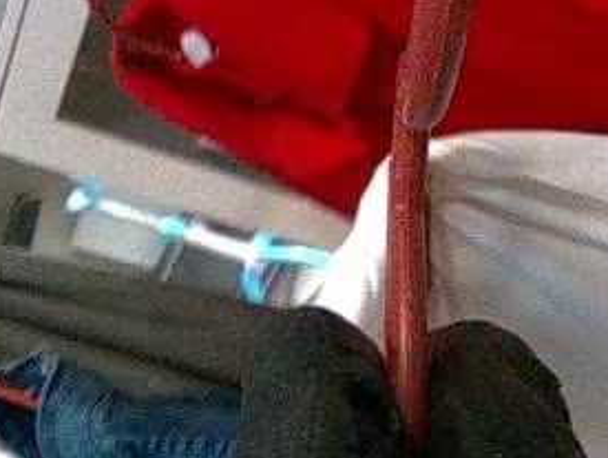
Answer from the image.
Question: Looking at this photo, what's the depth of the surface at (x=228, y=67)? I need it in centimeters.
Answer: 47.7 centimeters.

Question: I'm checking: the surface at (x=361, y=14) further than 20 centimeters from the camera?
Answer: Yes.

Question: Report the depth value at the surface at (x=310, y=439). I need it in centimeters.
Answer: 6.7 centimeters.

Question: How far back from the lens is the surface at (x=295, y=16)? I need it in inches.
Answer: 15.6 inches.

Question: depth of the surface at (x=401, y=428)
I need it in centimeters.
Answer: 7.5 centimeters.

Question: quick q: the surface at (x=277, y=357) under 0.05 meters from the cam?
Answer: No.

